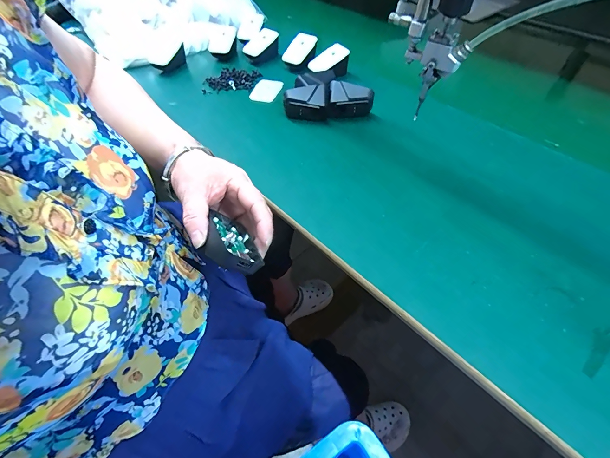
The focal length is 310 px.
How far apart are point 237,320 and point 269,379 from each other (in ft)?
0.315

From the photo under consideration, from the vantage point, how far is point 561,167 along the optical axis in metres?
0.409

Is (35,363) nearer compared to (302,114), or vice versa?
(35,363)

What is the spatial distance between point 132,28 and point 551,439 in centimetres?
86.4

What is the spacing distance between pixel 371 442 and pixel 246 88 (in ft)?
1.774

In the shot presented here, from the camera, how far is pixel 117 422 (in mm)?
302

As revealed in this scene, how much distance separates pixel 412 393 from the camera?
919 millimetres

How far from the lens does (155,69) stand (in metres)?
0.563

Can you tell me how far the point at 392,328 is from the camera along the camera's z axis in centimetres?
101.9

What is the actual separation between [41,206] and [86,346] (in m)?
0.095

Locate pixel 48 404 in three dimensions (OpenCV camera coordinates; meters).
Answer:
(-0.160, 0.110, 0.192)

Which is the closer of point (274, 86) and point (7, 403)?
point (7, 403)

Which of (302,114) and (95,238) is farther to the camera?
(302,114)

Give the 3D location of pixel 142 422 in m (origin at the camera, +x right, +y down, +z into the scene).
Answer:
(-0.167, 0.199, 0.314)

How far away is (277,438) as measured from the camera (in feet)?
1.391

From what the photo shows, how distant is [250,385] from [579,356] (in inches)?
14.27

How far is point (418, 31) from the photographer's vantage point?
0.970ft

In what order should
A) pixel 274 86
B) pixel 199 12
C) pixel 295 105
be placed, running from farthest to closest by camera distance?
pixel 199 12 → pixel 274 86 → pixel 295 105

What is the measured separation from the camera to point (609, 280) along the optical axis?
0.301 metres

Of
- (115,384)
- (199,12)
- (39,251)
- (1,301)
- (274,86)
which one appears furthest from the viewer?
(199,12)

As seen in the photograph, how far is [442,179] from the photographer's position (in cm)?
39.8

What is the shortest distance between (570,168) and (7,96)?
577mm

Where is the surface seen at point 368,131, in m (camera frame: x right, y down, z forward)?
(0.095, -0.146, 0.461)
